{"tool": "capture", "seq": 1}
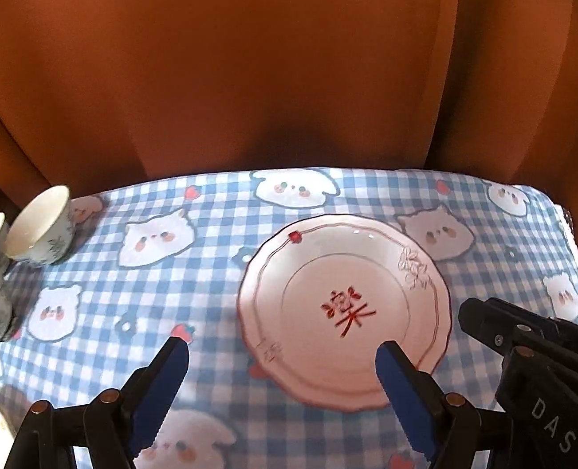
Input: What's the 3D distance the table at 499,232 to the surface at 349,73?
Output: 27.9 centimeters
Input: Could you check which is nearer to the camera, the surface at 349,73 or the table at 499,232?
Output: the surface at 349,73
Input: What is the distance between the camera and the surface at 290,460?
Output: 15.0 centimeters
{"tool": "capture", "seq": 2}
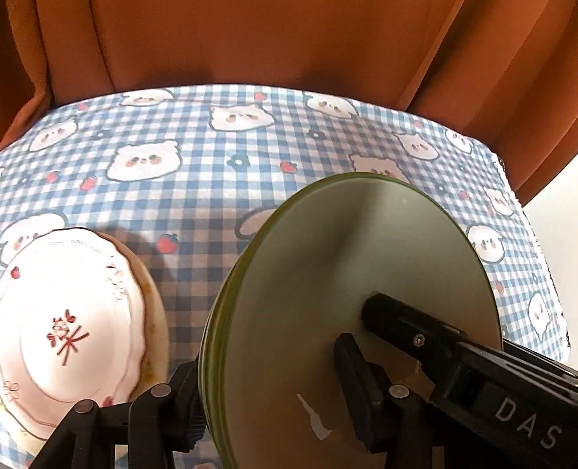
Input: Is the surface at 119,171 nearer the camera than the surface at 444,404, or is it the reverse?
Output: the surface at 444,404
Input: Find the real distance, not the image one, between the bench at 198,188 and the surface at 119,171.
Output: 11.3 centimeters
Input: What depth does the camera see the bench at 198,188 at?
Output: 30.2 centimeters
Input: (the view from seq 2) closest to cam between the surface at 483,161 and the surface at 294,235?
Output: the surface at 294,235
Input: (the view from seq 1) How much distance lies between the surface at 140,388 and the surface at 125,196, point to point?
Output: 35.6 centimeters
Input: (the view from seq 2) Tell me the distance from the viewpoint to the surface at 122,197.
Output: 27.4 centimeters
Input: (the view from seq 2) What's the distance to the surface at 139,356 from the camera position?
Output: 14.6 centimeters
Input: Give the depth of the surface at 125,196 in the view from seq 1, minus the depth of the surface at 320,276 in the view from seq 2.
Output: 23.7 centimeters
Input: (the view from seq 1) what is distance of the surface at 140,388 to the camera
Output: 6.9 centimeters
